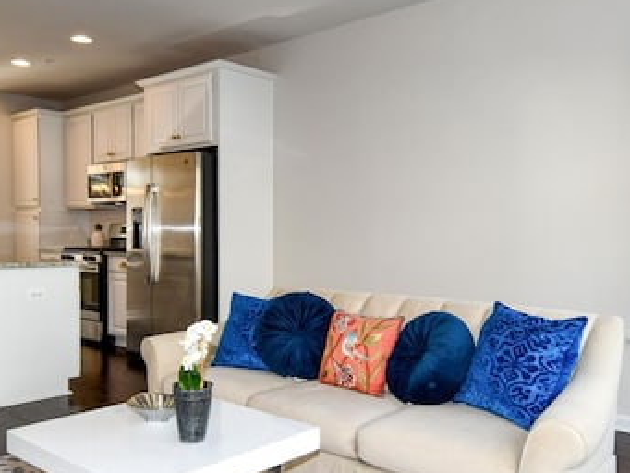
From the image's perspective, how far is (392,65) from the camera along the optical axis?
4966mm

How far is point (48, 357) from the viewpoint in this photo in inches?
174

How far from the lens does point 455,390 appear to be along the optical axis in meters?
2.65

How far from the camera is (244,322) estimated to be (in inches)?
131

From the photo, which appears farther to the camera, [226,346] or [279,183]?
[279,183]

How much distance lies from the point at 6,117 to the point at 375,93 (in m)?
4.68

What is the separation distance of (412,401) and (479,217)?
209 cm

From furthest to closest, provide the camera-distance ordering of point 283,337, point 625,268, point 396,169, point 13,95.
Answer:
point 13,95
point 396,169
point 625,268
point 283,337

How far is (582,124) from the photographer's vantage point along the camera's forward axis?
410cm

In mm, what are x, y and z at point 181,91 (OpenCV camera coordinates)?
(-1102, -1188, 5605)

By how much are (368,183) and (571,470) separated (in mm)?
3190

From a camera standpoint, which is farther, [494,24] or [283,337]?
[494,24]

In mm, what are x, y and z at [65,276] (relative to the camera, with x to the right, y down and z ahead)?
(-1721, 273, 4550)

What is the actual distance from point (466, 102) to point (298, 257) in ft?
5.90

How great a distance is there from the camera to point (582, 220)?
408 cm

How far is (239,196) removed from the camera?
215 inches

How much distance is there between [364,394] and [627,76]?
2431 millimetres

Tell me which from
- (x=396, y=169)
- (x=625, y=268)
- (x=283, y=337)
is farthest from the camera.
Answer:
(x=396, y=169)

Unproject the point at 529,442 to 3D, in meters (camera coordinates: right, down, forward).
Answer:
(0.64, 0.62, 2.04)

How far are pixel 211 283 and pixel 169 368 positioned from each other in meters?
2.26

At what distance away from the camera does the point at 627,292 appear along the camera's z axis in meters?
3.93

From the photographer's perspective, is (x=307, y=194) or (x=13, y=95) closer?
(x=307, y=194)

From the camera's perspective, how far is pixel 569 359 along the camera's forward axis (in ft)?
8.09
